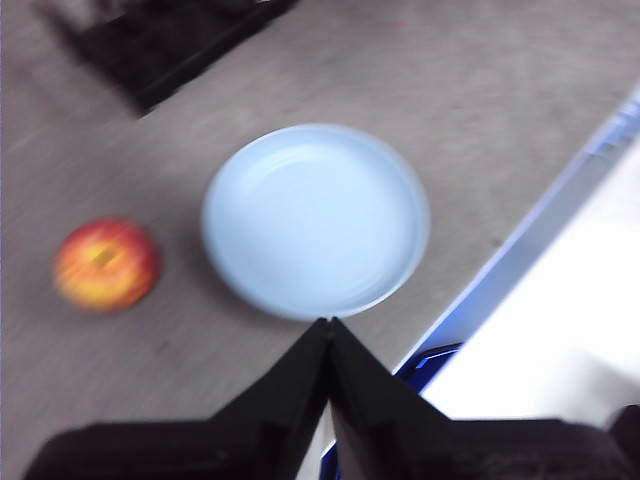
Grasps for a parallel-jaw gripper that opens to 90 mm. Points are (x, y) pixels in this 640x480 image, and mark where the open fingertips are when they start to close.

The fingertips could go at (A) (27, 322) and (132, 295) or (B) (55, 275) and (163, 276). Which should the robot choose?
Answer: B

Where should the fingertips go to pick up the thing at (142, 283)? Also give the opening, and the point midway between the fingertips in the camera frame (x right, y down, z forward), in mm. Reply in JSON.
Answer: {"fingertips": [[71, 308], [151, 228]], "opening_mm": 90, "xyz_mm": [-182, 23, 387]}

